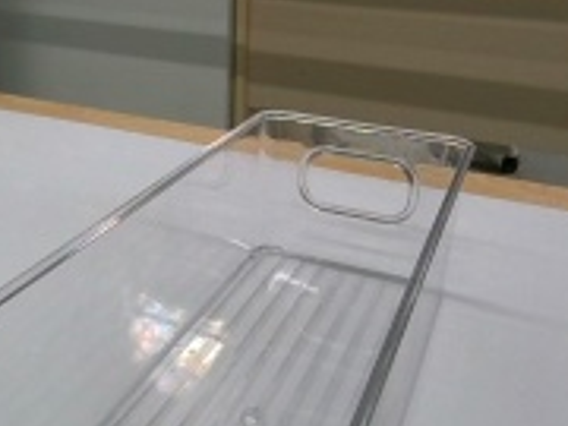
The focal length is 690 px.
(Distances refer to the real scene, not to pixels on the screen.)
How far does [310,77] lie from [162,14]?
380mm

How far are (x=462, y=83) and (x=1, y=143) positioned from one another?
3.736 ft

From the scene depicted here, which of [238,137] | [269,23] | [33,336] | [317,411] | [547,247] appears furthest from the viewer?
[269,23]

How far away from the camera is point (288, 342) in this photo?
0.281 m

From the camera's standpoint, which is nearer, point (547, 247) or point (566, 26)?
point (547, 247)

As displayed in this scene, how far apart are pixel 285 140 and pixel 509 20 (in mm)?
1171

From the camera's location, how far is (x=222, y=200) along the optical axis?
11.79 inches

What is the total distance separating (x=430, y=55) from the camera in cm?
143.9

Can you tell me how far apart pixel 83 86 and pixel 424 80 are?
85.7 centimetres

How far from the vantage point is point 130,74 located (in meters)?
1.670

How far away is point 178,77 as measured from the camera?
1.634 meters

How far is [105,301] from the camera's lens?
0.220m

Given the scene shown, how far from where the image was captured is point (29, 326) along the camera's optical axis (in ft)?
0.606

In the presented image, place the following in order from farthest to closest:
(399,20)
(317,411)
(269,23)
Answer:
1. (269,23)
2. (399,20)
3. (317,411)

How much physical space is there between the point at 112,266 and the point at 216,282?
9.7 cm

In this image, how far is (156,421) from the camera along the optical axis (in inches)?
9.20

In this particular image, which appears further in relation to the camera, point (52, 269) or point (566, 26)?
point (566, 26)

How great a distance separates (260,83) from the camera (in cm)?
160.0

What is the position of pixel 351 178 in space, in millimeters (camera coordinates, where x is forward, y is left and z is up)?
(439, -42, 22)

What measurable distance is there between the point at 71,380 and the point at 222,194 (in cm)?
11.4

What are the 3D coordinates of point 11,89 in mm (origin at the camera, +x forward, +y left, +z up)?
(1820, 752, 339)

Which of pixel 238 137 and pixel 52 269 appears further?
pixel 238 137

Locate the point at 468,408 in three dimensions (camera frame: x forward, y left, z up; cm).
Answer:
(25.4, -6.6, -7.0)
